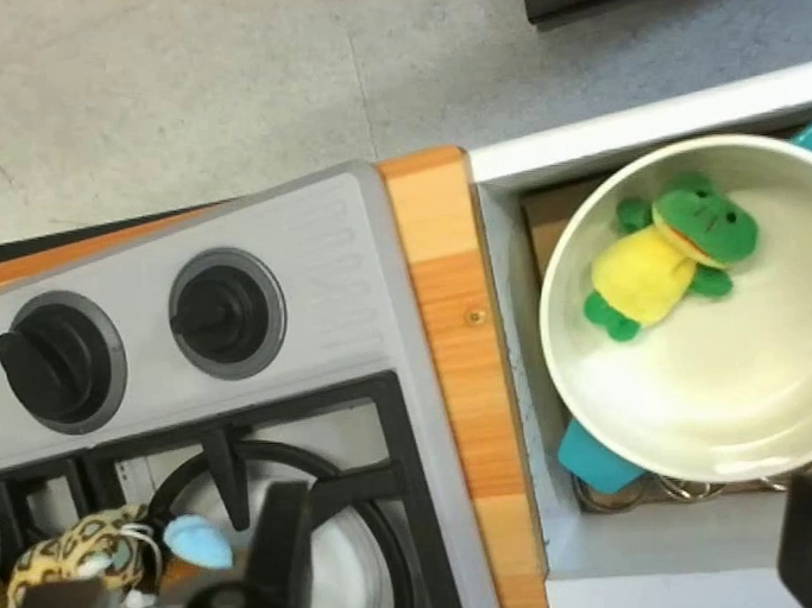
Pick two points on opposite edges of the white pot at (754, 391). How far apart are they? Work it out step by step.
Actual size ~ 12.7 cm
Opposite edges: (715, 135), (739, 482)
Size in pixels = sqrt((739 - 715)**2 + (482 - 135)**2) = 348 px
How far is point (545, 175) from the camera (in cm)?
33.3
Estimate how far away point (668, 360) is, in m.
0.371
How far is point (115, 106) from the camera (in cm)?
102.2
